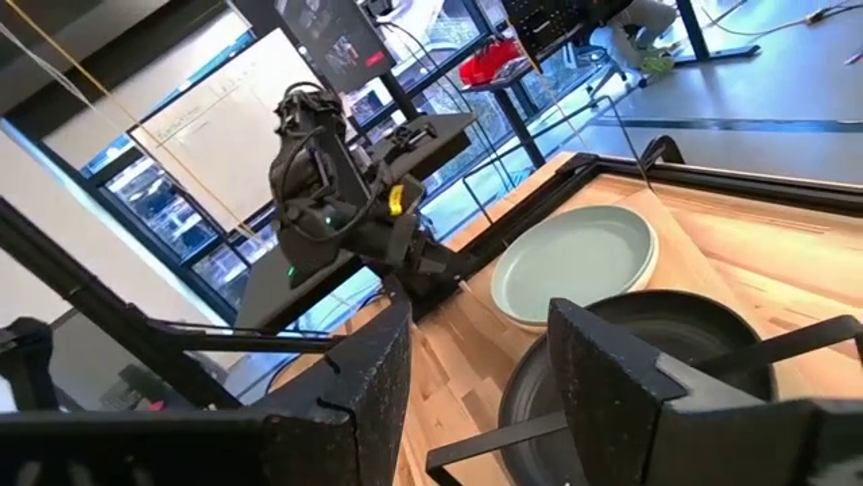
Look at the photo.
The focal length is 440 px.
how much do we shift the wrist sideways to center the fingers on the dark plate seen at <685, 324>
17.9 cm to the right
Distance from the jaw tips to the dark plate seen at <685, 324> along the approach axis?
20.4 cm
